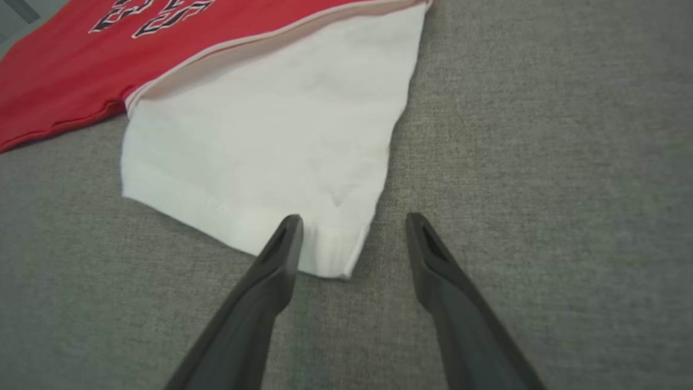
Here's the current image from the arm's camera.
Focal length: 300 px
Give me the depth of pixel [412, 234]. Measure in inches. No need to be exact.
4
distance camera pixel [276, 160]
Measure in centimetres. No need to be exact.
12
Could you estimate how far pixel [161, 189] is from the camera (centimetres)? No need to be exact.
12
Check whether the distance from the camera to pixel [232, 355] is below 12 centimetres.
Yep
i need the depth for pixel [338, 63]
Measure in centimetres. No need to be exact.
13
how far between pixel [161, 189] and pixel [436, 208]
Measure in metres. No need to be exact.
0.11
